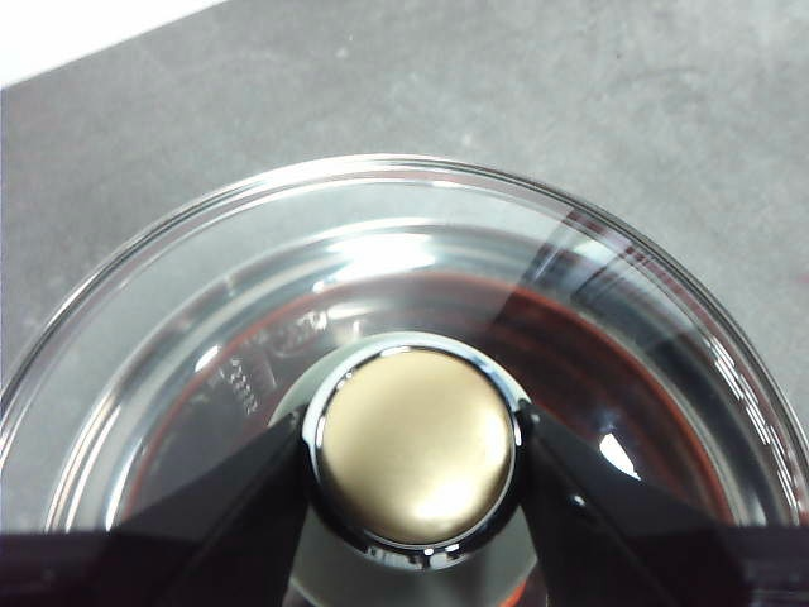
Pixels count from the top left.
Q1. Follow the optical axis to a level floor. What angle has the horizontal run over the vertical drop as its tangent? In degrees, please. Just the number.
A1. 32

